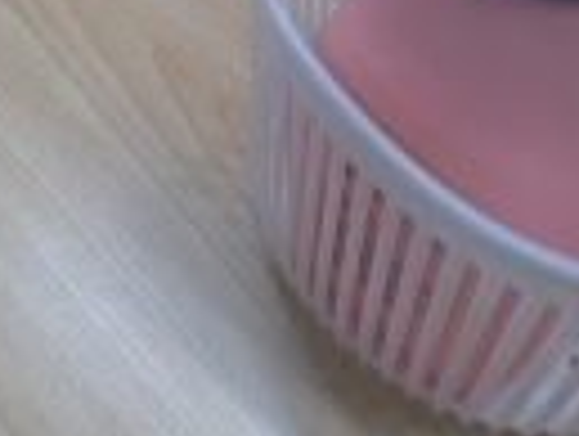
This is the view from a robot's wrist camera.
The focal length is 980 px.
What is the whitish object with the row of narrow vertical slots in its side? It is a basket with slotted sides.
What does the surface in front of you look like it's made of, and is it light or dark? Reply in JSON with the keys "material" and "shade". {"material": "wood", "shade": "light"}
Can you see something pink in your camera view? Yes, there is something pink in view.
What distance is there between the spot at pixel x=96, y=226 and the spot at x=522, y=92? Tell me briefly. roughly 138 mm
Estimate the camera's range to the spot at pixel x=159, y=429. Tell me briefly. The camera is 230 mm from the spot at pixel x=159, y=429.
